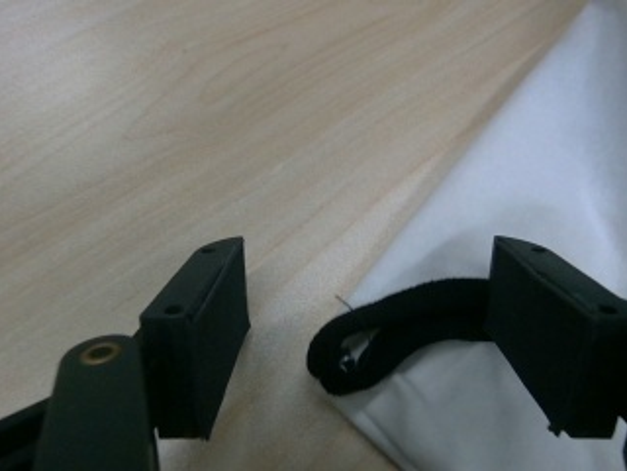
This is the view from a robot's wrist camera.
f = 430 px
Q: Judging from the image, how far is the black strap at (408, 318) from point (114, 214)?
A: About 8.6 cm.
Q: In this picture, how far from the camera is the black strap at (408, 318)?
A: Its depth is about 8.9 cm.
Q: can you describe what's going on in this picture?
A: an open gripper with two dark fingers is above a pale wood-grain table. a piece of white fabric covers the right side, and a soft-looking black loop lies over its corner, reaching toward the right finger.
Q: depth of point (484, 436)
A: It's 8.2 cm away.
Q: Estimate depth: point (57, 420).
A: I'd say 5.2 cm.
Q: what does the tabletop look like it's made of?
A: light wood or wood laminate
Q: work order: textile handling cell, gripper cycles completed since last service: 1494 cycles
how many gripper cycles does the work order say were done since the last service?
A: the work order lists 1494 cycles since the last service.
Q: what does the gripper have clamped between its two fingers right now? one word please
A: nothing
